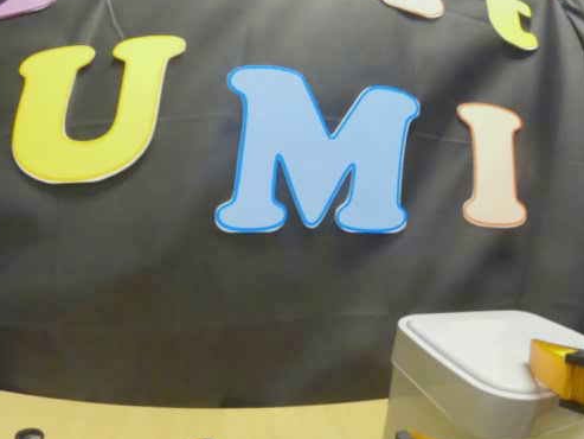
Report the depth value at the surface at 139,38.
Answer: About 22.8 in
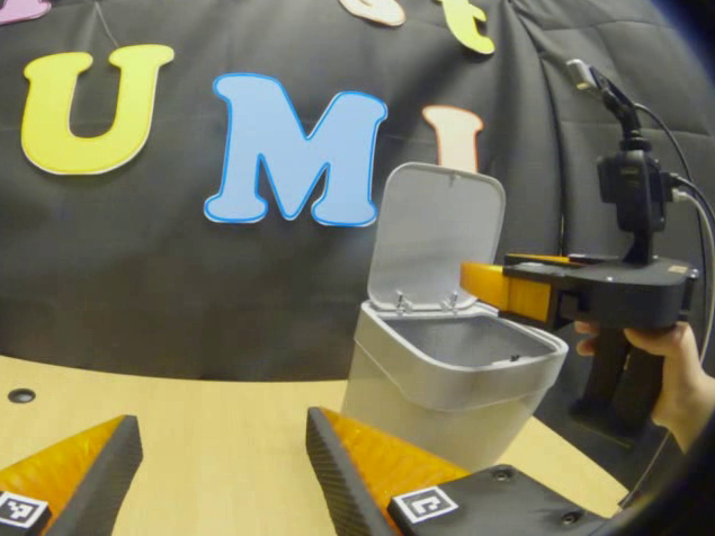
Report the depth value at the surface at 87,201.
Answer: About 19.6 in
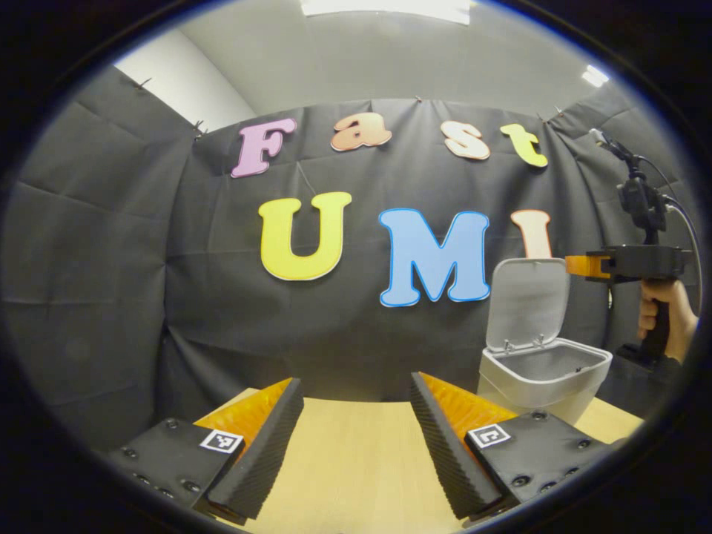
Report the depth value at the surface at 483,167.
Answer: About 25.5 in
